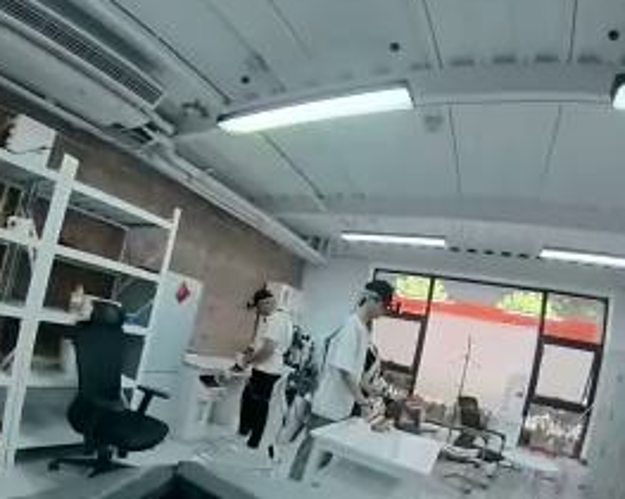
Question: Would you say the spot at [234, 29] sits under 5 meters away from the camera? Yes or no?
Answer: Yes.

Question: Can you tell if the spot at [139, 393] is closer to the camera than the spot at [207, 188]? Yes or no?
Answer: Yes.

Question: Is the camera more than 6 meters away from the spot at [184, 219]? Yes or no?
Answer: No.

Question: hey which is further back, the spot at [51, 419] or the spot at [319, 210]
Answer: Given the spot at [51, 419] and the spot at [319, 210], the farther one from the lens is the spot at [319, 210].

Question: How far into the scene is the spot at [447, 269], counting from the camera?
Answer: Measured from the camera, the spot at [447, 269] is 5.28 meters away.

